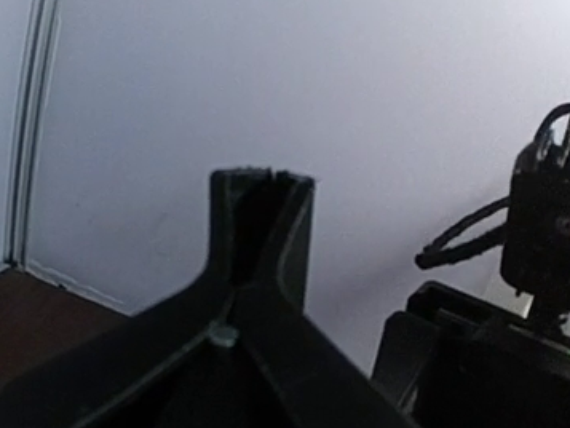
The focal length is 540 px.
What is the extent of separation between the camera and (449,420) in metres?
0.182

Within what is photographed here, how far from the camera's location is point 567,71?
0.614m

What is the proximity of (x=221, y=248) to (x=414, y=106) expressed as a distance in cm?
62.3

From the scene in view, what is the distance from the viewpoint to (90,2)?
2.286 feet

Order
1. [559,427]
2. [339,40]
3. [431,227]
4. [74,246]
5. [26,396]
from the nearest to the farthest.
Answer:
[26,396], [559,427], [339,40], [431,227], [74,246]

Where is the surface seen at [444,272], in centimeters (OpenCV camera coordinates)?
(22.1, 7.8, 71.7)

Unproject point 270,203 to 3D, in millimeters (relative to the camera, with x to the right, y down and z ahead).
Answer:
(-3, -2, 97)

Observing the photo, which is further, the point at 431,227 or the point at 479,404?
the point at 431,227

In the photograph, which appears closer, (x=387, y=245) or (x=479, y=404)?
(x=479, y=404)

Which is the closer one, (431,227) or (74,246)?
(431,227)

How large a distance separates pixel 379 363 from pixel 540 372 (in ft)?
0.175

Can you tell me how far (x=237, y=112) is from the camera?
2.323 ft

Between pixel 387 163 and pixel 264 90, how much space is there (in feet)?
0.610

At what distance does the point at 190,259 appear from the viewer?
0.780 metres

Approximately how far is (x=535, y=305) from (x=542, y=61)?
541mm

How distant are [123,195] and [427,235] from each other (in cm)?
43.8

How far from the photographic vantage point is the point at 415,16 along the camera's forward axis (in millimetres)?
631

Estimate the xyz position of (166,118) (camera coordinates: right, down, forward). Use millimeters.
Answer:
(-162, -133, 728)

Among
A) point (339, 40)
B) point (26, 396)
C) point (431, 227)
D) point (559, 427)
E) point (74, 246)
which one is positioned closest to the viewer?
point (26, 396)

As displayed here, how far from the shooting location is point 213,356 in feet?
0.225

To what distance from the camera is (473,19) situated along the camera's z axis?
2.034 feet

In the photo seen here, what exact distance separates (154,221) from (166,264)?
6.9 centimetres

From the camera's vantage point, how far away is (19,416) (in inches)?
2.18
